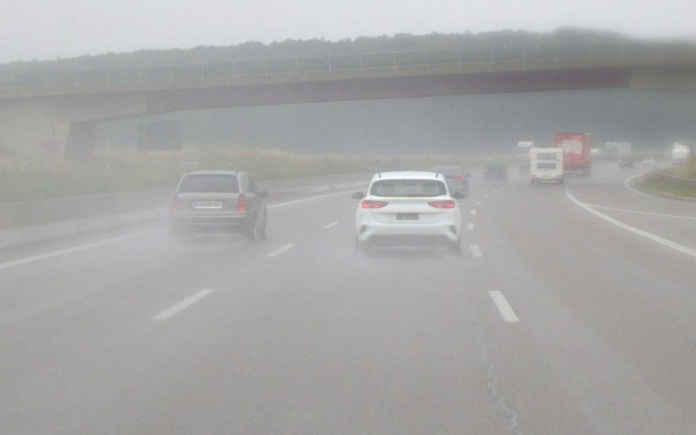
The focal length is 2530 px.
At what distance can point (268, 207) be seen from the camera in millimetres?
47751

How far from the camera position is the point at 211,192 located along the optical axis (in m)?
47.7

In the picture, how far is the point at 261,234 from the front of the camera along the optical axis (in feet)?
157

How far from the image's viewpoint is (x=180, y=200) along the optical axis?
47.7 m

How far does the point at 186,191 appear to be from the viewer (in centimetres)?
4766

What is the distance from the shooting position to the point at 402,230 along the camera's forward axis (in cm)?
4090

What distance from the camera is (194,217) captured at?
47.8 meters
